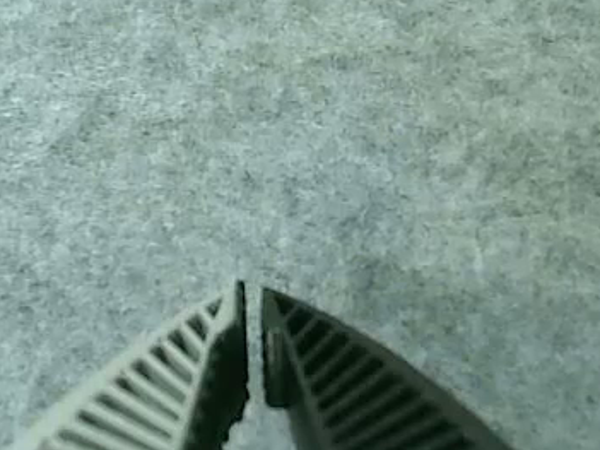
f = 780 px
Estimate depth: the surface at (211,23). (in inches)
Answer: ~7.7 inches
How far back from the lens is the surface at (86,438)? (in inches)
Answer: ~3.7 inches
Say the depth of the surface at (171,31). (in inches)
Answer: ~7.7 inches
please estimate depth for the surface at (318,103)
(in inches)
Answer: ~7.6 inches
Determine the distance from the surface at (211,23) to the surface at (541,266). (in inches)
Answer: ~4.0 inches
camera to the surface at (279,154) distance pls
(in inches)
Answer: ~7.5 inches
